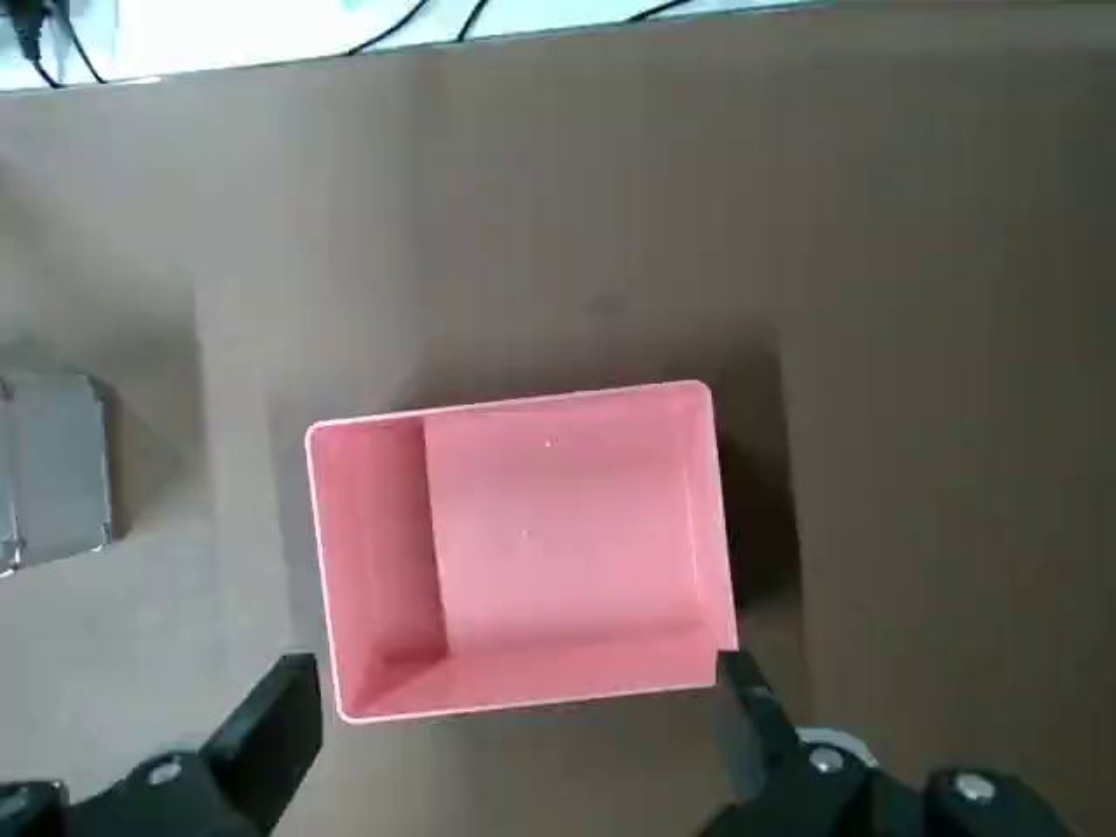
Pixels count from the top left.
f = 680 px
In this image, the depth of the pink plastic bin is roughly 619 mm.
